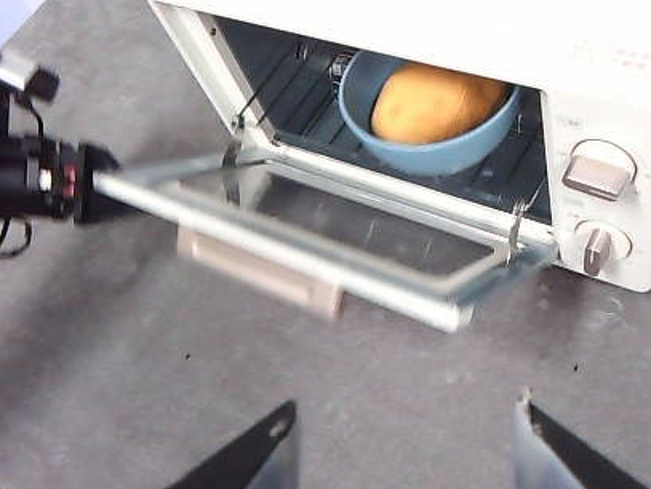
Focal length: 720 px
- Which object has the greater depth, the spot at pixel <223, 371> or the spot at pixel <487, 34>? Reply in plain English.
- The spot at pixel <223, 371>, I'd say.
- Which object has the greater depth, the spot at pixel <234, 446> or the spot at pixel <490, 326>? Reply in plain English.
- The spot at pixel <490, 326>, I'd say.
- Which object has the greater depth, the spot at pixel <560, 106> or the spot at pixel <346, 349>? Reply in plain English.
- The spot at pixel <346, 349>, I'd say.
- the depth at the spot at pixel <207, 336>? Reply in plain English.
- Looks like 0.593 m.
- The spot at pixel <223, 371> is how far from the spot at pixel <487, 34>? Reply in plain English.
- Close to 0.325 m.
